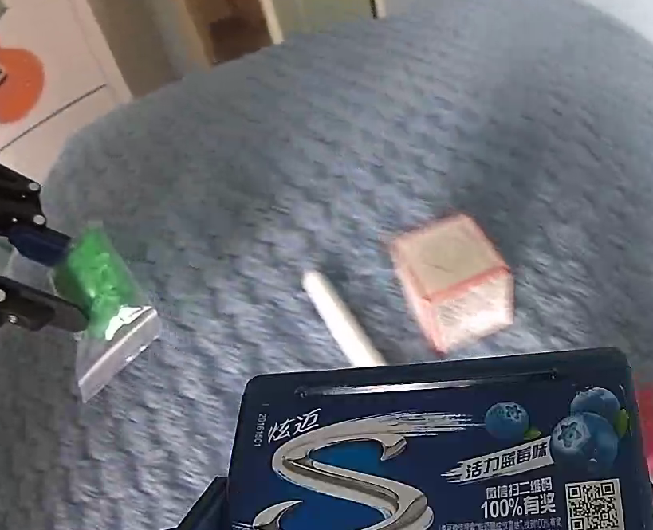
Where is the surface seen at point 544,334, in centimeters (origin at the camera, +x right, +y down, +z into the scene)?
(10.4, 3.2, 21.7)

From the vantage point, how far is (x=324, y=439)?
0.097m

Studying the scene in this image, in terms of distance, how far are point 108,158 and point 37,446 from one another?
31.7cm

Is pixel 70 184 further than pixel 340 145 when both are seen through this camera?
Yes

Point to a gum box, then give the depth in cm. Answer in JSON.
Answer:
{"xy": [438, 469], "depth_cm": 8.3}

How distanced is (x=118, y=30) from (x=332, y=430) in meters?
1.965

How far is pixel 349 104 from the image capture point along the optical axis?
40.7 centimetres

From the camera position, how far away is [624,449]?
0.072m

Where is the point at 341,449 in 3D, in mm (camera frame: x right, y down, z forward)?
(2, 37, 94)

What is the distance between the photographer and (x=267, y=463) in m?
0.098

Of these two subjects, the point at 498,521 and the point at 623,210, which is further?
the point at 623,210

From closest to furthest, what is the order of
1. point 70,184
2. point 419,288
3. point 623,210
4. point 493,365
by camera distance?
point 493,365, point 419,288, point 623,210, point 70,184

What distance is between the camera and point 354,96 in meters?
0.417

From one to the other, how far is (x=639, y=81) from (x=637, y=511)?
1.371 feet

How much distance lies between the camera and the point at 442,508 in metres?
0.078

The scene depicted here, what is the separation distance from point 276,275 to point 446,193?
11.6 cm

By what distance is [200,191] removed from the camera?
0.376 metres

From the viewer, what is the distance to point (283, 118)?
420 millimetres
